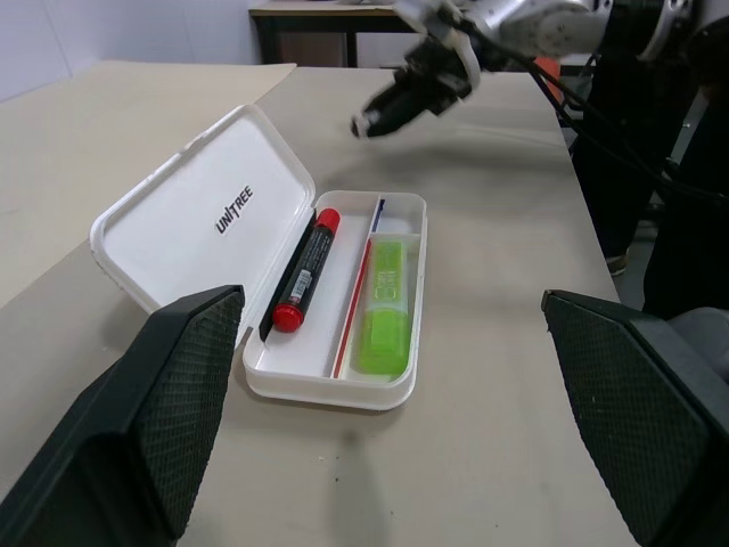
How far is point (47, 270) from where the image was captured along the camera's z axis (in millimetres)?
326

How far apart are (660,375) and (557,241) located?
0.274 metres

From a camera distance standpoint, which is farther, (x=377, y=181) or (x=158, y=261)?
(x=377, y=181)

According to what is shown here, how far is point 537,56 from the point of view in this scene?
0.378 meters

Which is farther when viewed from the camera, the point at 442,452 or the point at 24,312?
the point at 24,312

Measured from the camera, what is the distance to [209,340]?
82mm

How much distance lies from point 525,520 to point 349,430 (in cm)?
8.0

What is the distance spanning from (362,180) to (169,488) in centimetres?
36.2

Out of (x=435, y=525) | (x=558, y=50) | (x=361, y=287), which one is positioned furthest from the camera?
(x=558, y=50)

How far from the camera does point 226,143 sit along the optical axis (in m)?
0.282

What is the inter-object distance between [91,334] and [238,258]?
10.3cm

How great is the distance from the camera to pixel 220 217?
0.829 feet

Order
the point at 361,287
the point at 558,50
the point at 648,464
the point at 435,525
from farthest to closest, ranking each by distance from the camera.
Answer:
the point at 558,50
the point at 361,287
the point at 435,525
the point at 648,464

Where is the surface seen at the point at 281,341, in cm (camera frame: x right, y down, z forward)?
(-4.5, 3.6, 24.7)

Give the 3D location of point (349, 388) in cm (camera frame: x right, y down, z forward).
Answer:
(-0.7, 5.1, 20.4)

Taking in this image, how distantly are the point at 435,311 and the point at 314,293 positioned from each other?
0.243 ft

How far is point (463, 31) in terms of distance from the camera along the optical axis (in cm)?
34.4

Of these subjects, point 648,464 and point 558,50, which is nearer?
point 648,464

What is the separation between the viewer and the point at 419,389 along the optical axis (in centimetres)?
21.8

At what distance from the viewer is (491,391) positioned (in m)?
0.214

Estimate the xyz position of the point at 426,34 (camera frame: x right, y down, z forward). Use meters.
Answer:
(0.049, -0.191, 0.352)

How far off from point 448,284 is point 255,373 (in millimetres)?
131

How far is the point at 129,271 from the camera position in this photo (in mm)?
190
